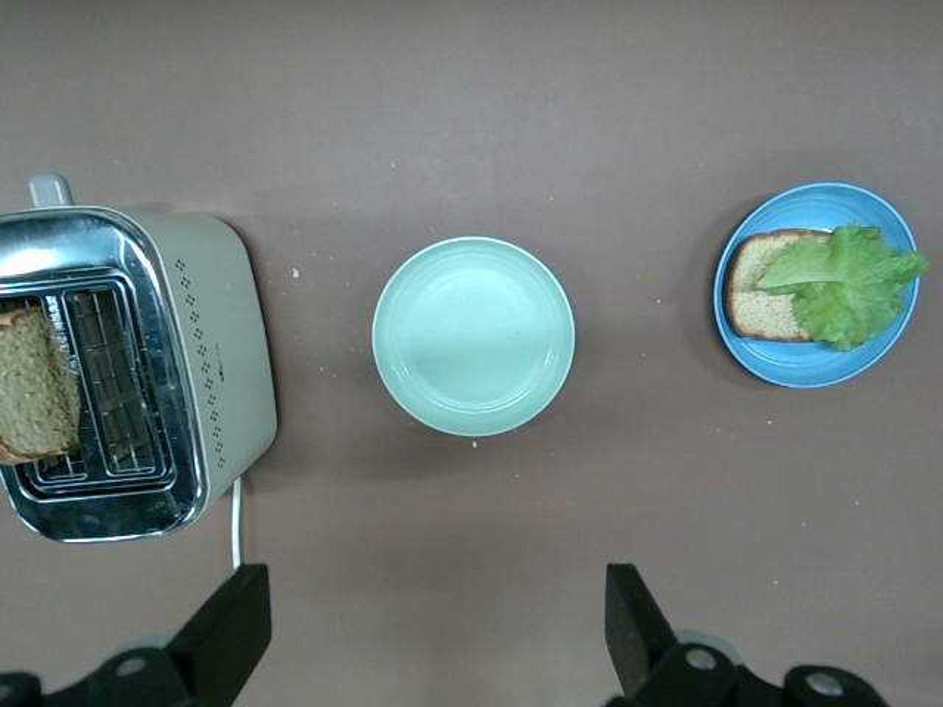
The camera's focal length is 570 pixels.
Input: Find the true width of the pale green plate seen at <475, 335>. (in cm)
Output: 20.1cm
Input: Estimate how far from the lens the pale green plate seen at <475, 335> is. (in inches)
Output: 22.8in
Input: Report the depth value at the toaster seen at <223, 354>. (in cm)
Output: 47.4cm
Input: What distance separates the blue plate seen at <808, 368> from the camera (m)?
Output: 0.578m
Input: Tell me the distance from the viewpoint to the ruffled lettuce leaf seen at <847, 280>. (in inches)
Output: 21.3in
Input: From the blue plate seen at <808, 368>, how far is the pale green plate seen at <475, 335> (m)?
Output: 0.341m
